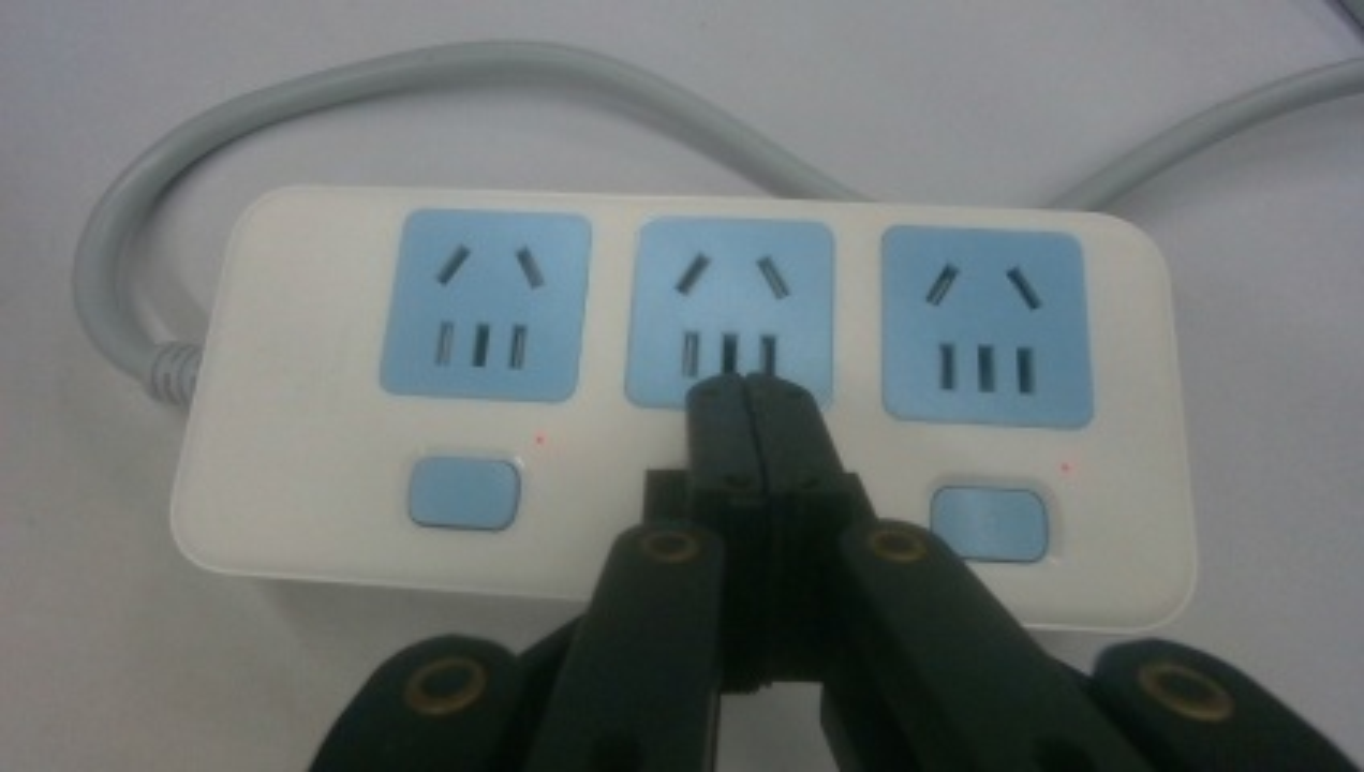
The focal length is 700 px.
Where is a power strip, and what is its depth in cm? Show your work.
Location: (304, 435)
Edges: (202, 368), (1182, 428)
Apparent size = √((1182 - 202)² + (428 - 368)²) = 982 px
True size ≈ 16.4 cm
Distance = focal length · true size / apparent size = 700 · 16.4 / 982 = 11.7 cm
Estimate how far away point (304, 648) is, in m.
0.137
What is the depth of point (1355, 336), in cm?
14.3
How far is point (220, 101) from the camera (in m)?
0.168
